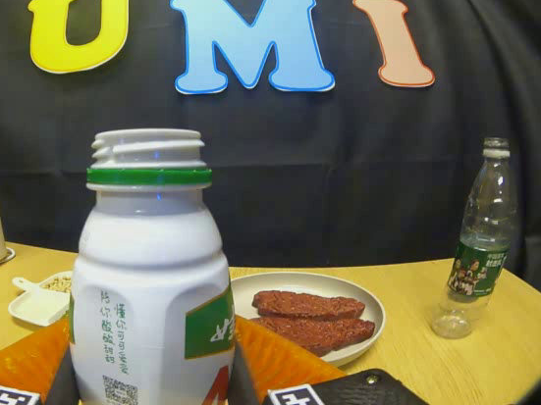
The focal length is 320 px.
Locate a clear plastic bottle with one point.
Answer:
[477,241]

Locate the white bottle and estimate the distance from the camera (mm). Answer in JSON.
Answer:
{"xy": [149, 315], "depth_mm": 77}

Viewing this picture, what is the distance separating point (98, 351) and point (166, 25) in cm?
68.2

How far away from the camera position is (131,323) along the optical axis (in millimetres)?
76

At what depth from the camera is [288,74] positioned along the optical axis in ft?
1.973

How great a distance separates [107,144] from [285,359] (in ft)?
0.339

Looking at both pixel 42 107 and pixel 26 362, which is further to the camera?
pixel 42 107

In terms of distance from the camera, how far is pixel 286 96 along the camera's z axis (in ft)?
1.997

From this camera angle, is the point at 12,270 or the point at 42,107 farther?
the point at 42,107

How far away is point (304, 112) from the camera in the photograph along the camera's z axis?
2.028 ft

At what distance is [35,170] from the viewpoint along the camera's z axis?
0.552 m

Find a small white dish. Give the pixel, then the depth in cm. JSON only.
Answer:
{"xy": [41, 300], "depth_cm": 28.2}

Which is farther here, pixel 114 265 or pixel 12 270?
pixel 12 270

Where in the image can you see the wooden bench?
[502, 374]

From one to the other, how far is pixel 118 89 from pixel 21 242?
1.529 ft

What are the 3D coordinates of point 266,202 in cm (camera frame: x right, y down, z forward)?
(-0.7, 0.0, 63.7)

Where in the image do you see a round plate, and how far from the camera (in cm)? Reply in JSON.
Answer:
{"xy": [366, 315], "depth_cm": 32.8}

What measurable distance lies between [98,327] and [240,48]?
0.638m

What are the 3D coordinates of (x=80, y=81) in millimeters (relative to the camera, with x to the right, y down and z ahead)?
(-376, -295, 538)

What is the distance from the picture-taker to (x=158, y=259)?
7.9 cm

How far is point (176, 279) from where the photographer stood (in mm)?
81

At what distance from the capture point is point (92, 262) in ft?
0.257
